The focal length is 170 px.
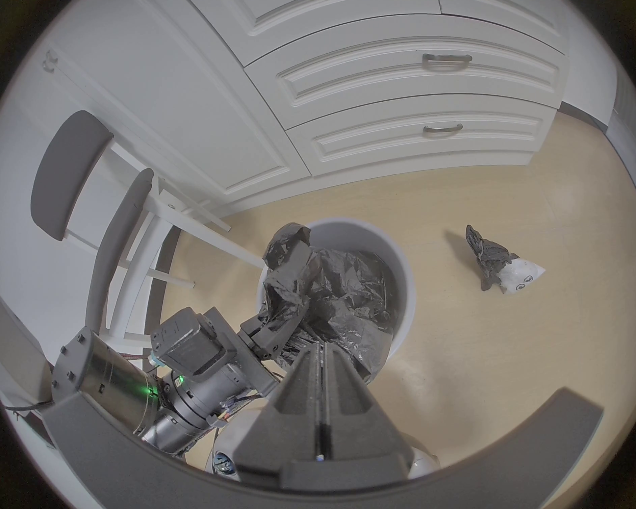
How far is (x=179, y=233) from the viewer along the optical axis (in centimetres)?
99.1

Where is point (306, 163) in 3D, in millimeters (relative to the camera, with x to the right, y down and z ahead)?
(-36, -275, 495)

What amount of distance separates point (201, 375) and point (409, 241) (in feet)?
1.616

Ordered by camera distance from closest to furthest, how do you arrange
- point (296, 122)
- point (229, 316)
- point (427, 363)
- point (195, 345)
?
1. point (195, 345)
2. point (427, 363)
3. point (296, 122)
4. point (229, 316)

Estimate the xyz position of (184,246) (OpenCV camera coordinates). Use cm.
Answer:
(-80.7, -4.8, 90.0)

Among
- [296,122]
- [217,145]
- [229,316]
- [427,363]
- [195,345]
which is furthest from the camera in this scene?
[229,316]

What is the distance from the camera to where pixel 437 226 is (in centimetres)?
42.2

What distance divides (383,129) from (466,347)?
1.845 feet

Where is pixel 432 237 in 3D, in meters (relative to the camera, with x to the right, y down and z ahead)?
(0.307, -0.046, 0.418)

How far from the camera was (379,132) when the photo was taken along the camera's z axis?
37.7 centimetres

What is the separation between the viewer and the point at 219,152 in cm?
43.8

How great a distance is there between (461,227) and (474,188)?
0.508ft

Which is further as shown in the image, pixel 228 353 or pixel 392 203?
pixel 392 203

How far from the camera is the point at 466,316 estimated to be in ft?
1.053

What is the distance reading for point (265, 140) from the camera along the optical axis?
414 millimetres

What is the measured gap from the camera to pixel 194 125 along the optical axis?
1.121 ft

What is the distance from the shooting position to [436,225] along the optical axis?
0.423 m

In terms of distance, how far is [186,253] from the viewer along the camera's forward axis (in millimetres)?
861

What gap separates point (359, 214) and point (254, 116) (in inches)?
15.73

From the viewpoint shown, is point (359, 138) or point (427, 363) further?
point (359, 138)

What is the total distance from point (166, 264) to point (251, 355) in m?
1.196

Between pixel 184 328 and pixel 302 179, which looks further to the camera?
pixel 302 179

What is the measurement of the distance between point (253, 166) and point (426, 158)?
53.9cm
